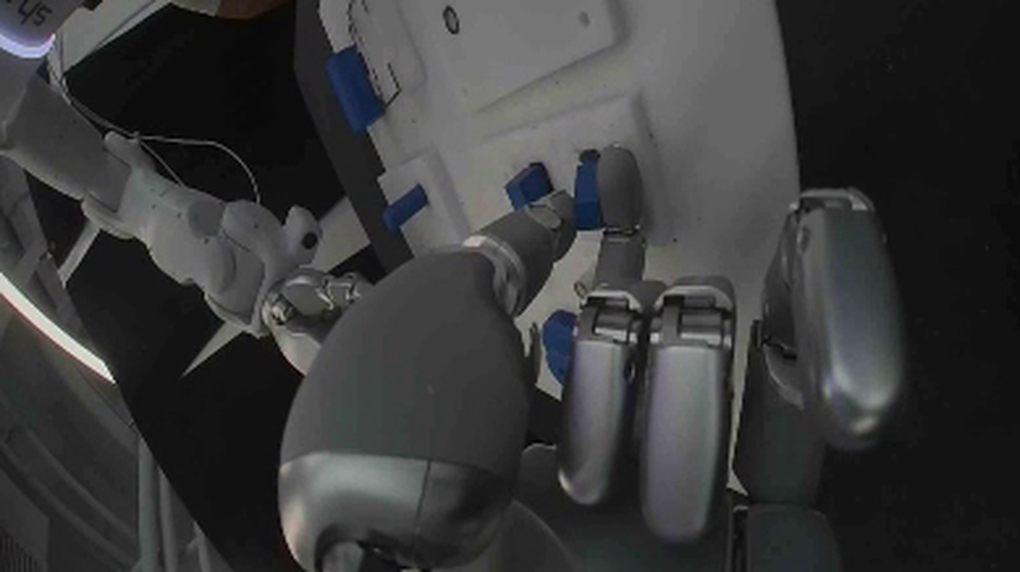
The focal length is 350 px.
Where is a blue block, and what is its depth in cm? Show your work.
Position in the image: (350, 80)
Endpoints: (338, 52), (369, 122)
Size in the image = √((369 - 338)² + (122 - 52)²) = 77 px
True size ≈ 5.8 cm
Depth = focal length × true size / size in the image = 350 × 5.8 / 77 = 26.4 cm
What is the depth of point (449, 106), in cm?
21.3
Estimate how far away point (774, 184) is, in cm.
9.8
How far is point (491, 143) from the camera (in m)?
0.184
